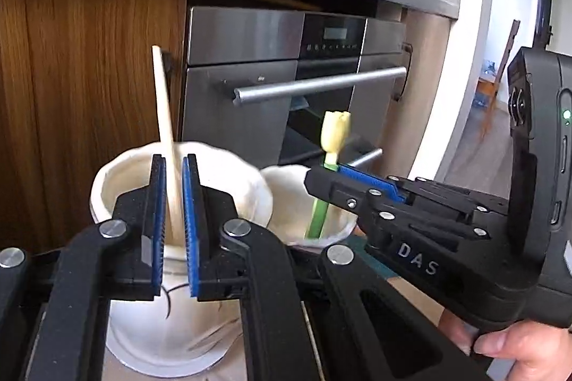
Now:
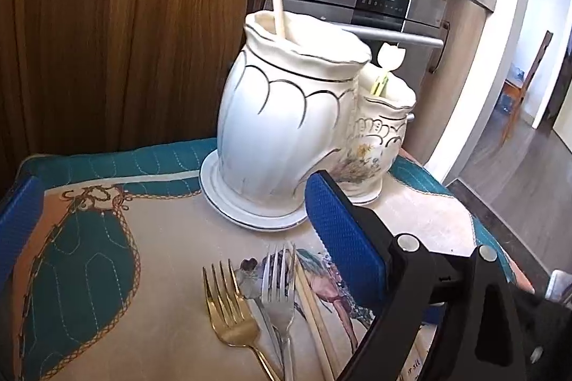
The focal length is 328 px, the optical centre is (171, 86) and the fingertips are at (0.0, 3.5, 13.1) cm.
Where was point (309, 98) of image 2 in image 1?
[171, 293]
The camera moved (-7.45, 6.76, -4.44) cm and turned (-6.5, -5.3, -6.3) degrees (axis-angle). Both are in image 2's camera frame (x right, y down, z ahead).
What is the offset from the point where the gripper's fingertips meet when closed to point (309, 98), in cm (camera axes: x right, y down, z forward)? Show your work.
Same point in image 1: (171, 293)
Lens distortion: too large to triangulate
Depth by eye ~ 17.3 cm
Right of the camera ~ 7.8 cm
Down from the camera ~ 0.7 cm
Offset = (right, down, depth) - fingertips = (7.8, 0.7, 17.3) - (0.0, 3.5, 13.1) = (7.8, -2.8, 4.2) cm
Between the fingers? no
